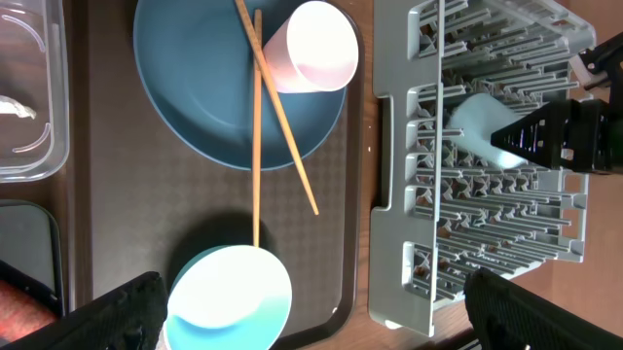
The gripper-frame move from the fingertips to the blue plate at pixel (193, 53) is one hundred thirteen millimetres left, forty-five millimetres up and two hundred forty-six millimetres forward.
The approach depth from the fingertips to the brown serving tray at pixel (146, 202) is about one hundred seventy-four millimetres.
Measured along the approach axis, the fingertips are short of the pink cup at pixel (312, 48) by two hundred forty millimetres.
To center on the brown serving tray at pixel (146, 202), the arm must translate left.
